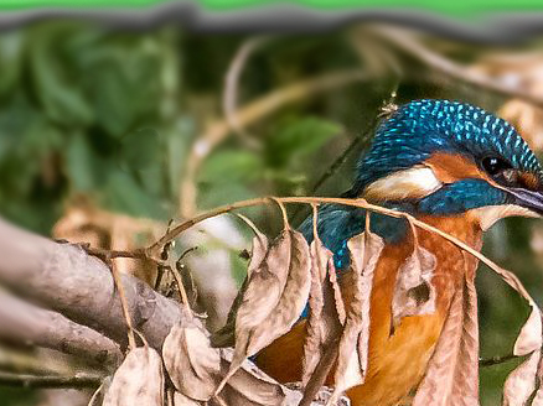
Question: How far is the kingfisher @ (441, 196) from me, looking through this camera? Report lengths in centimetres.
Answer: 59.0 centimetres.

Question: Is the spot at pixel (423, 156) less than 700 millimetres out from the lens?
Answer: Yes.

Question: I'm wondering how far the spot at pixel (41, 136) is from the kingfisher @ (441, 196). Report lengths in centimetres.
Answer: 12.1 centimetres.

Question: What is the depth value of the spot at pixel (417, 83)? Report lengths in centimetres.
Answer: 58.0 centimetres.

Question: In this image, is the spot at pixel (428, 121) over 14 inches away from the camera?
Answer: Yes.

